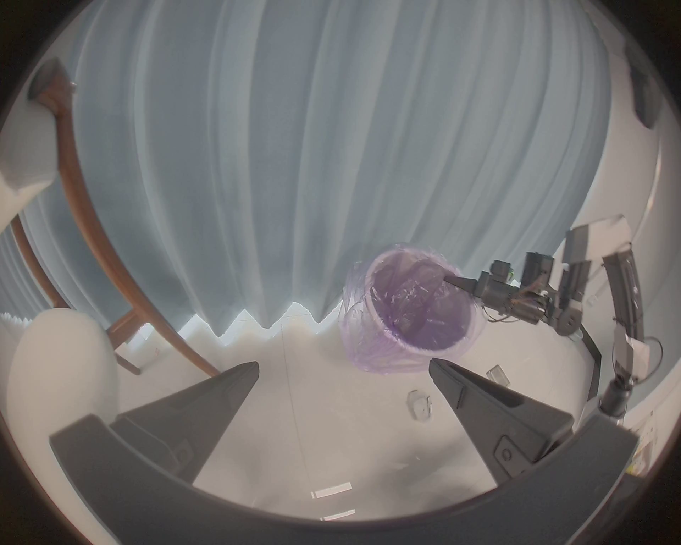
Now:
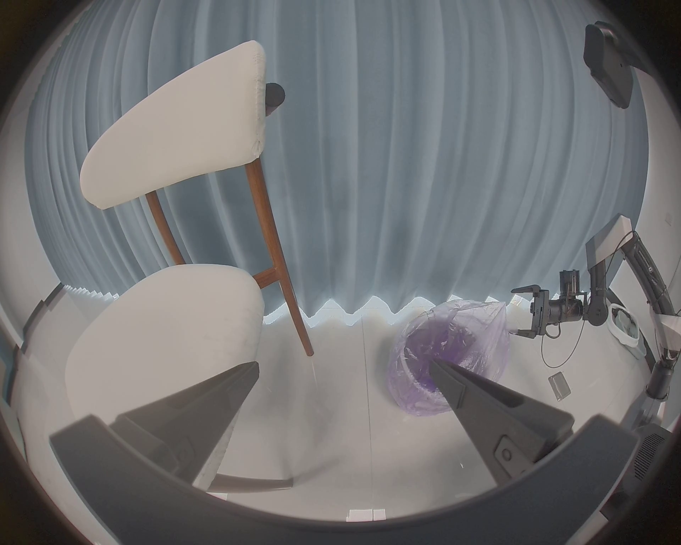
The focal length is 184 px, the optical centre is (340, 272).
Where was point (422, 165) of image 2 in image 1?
[347, 143]
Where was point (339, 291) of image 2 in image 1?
[250, 302]
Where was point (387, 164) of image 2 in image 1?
[302, 140]
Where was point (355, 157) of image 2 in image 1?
[246, 129]
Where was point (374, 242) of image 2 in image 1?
[286, 243]
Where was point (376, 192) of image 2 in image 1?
[284, 179]
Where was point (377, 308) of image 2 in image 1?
[299, 316]
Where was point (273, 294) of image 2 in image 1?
[174, 311]
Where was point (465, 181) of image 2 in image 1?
[403, 168]
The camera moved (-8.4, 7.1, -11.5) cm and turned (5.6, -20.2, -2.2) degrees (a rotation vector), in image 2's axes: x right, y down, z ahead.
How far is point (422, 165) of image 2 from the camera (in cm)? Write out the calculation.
Same point in image 1: (347, 143)
Lens distortion: too large to triangulate
Depth ≈ 39.8 cm
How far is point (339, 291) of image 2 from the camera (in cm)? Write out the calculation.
Same point in image 1: (250, 302)
Lens distortion: too large to triangulate
Depth ≈ 71.1 cm
